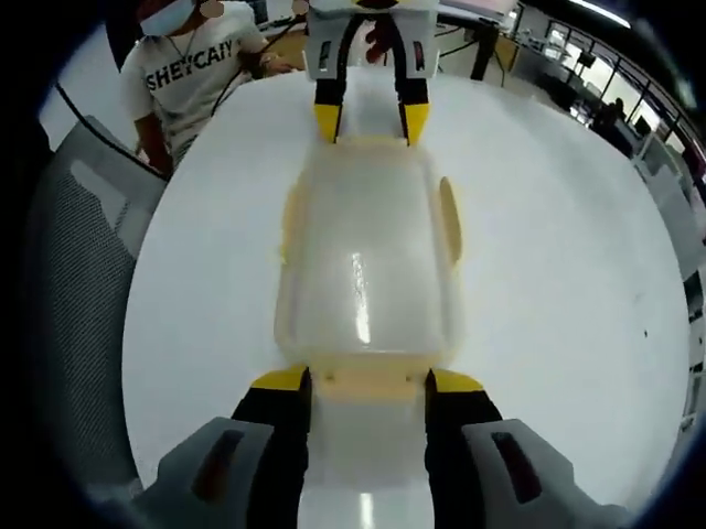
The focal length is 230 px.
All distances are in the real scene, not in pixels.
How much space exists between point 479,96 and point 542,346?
36.9 centimetres

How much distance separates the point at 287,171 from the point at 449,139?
0.164 meters

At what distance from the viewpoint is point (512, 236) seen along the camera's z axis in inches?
6.18

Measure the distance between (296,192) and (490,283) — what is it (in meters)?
0.156

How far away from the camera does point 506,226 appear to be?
6.32 inches

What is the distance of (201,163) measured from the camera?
0.650ft

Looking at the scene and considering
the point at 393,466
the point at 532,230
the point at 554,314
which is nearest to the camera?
the point at 393,466

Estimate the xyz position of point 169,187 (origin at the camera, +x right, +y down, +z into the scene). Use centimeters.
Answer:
(-21.8, -9.2, 18.7)

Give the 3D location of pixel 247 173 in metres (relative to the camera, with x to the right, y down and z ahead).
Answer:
(-0.104, -0.087, 0.184)

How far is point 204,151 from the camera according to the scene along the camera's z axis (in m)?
0.208

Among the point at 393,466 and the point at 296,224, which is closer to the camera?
the point at 393,466

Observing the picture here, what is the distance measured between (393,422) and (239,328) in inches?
4.25

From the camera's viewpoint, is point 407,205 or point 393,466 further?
point 407,205

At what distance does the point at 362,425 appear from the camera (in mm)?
109

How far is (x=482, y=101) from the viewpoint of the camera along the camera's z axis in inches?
10.11

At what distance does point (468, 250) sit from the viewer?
0.497ft

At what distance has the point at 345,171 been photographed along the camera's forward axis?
0.578 feet

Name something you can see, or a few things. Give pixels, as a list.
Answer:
- grey mesh chair (77,276)
- white printed T-shirt (188,66)
